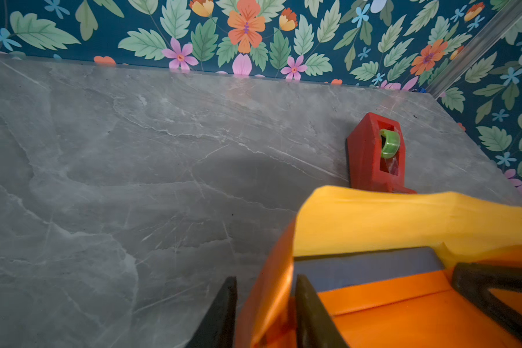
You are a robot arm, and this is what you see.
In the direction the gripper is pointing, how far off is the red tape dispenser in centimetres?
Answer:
~20.9 cm
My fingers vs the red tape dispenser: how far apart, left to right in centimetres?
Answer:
16.4 cm to the right
